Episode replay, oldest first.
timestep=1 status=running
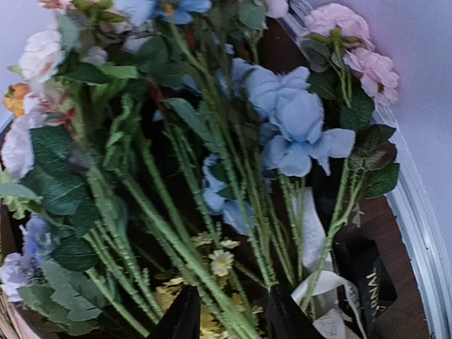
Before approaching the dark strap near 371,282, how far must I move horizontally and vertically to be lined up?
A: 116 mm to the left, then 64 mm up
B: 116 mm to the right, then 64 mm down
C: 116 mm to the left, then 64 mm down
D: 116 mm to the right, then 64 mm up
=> B
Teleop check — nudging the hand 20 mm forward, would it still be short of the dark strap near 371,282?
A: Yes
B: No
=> A
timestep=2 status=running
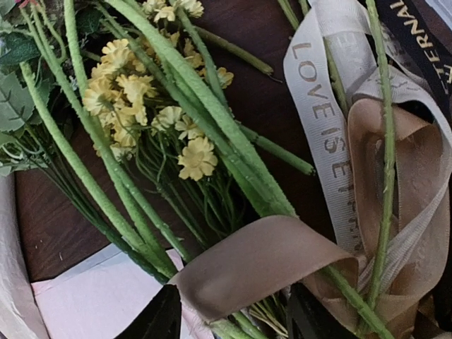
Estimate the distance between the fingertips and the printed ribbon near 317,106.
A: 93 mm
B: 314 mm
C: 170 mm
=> A
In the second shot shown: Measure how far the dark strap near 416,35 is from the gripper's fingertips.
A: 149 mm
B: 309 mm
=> A
